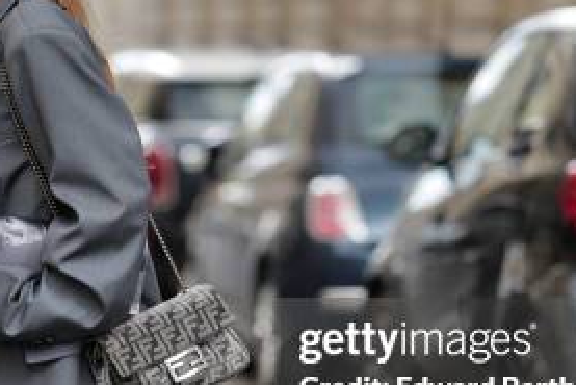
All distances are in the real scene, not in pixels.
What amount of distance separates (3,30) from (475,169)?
626 cm

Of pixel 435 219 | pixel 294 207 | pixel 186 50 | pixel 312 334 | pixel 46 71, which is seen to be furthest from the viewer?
pixel 186 50

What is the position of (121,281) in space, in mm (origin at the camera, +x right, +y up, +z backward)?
(-267, -143, -5286)

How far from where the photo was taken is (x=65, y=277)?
525 cm

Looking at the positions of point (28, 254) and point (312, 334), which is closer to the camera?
point (28, 254)

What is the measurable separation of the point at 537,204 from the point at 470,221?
826mm

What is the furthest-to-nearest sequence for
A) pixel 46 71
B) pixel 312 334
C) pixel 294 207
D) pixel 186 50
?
pixel 186 50, pixel 294 207, pixel 312 334, pixel 46 71

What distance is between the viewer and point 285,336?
41.9 ft

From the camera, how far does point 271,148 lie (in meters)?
15.7

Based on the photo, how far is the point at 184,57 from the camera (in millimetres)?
21357

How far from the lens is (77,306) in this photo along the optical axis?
5.24 m

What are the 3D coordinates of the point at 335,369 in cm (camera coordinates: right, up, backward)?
(12, -44, -819)

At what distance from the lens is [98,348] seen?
5.30 metres

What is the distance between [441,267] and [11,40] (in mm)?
6422

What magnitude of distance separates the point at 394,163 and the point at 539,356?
4.11 meters

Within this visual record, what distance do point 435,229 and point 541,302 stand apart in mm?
1546

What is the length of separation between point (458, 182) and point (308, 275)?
8.86 feet

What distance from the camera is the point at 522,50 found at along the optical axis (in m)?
11.3

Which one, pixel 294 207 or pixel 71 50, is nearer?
pixel 71 50

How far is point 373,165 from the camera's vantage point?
47.6 feet

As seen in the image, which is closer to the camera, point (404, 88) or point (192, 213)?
point (404, 88)

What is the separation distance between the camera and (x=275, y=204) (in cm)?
1528

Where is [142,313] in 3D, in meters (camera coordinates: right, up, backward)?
(-0.24, -0.20, -5.35)
